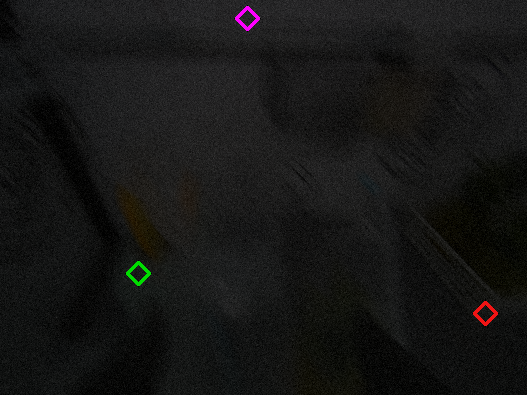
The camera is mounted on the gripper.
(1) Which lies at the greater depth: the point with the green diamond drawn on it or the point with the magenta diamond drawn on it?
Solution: The point with the magenta diamond drawn on it.
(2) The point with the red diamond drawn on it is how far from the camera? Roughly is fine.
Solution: 431 mm.
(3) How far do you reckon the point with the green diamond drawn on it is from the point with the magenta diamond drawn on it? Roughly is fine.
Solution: 433 mm.
